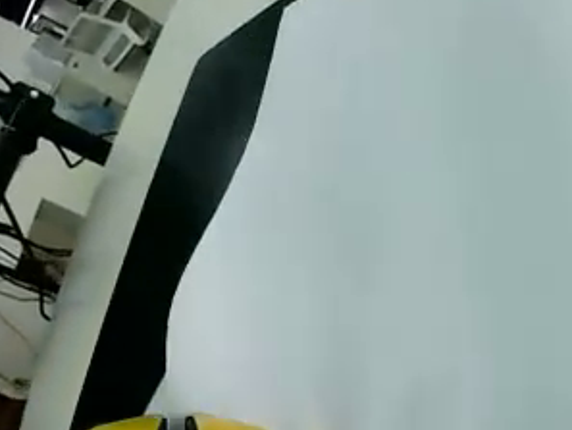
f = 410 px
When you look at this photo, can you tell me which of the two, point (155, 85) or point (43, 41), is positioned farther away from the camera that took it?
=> point (43, 41)
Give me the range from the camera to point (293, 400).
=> 4.3 inches
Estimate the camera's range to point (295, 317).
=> 4.9 inches
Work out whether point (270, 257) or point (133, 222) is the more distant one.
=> point (133, 222)
